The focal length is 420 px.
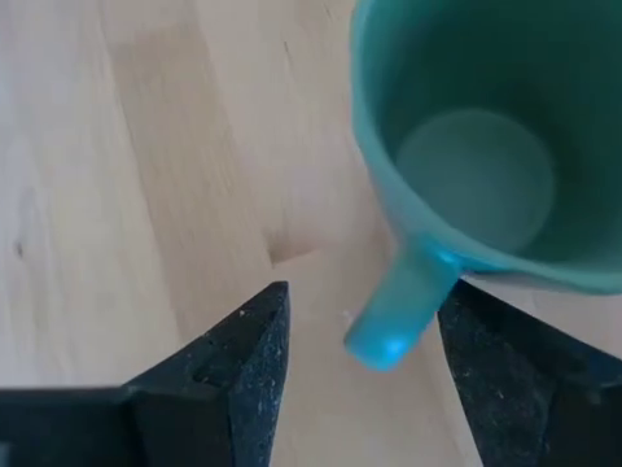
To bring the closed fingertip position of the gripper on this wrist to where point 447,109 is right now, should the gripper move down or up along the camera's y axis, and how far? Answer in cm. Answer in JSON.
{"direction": "up", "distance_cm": 6.4}

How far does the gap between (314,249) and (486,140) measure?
78mm

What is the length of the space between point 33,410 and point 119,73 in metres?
0.205

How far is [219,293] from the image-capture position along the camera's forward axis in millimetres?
178

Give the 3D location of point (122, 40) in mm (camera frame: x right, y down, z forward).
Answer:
(-92, -94, 208)

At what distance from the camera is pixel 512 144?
15.1 cm

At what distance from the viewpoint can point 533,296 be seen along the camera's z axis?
160mm

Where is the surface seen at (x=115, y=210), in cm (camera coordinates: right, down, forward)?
(-8.8, -1.0, 19.2)

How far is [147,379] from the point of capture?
62mm

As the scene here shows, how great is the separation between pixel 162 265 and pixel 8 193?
87 mm

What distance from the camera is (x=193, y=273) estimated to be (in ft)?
0.594

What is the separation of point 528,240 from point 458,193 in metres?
0.028

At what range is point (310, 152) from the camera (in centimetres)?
18.3

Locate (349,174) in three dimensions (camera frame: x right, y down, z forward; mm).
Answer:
(16, -25, 179)

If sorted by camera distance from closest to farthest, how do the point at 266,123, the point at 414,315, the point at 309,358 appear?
the point at 414,315
the point at 309,358
the point at 266,123

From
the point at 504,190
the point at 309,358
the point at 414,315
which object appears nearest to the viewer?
the point at 414,315

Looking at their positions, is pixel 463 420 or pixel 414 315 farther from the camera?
pixel 463 420

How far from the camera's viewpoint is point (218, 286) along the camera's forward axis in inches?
7.03

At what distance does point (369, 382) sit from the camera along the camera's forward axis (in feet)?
0.534

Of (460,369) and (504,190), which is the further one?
(504,190)

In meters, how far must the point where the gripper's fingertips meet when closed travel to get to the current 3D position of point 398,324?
0.028

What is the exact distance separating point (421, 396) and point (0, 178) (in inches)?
8.43

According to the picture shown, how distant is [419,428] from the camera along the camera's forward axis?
0.516 feet

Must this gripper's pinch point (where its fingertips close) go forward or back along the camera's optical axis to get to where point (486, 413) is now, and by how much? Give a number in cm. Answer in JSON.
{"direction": "back", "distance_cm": 2.9}

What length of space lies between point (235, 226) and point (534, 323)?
0.130 meters

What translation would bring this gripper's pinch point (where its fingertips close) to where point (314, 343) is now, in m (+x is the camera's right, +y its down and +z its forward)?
(-0.012, 0.025, 0.060)
